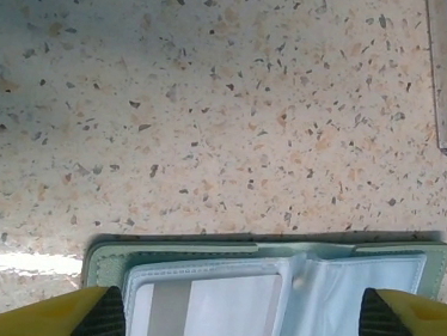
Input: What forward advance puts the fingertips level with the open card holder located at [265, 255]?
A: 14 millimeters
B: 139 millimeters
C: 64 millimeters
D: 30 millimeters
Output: C: 64 millimeters
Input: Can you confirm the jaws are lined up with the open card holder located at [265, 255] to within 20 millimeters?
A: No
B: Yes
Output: A: No
